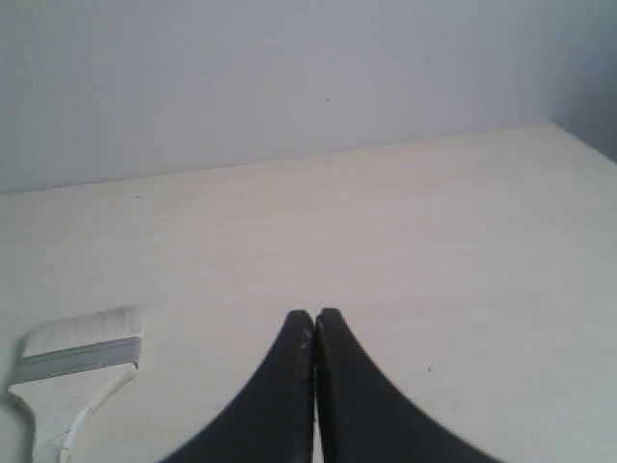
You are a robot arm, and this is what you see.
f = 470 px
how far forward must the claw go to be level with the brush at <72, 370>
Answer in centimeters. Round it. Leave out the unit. 22
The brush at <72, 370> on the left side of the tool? Yes
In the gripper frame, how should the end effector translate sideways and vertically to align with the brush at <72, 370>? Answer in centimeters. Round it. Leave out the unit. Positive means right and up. -19, -18
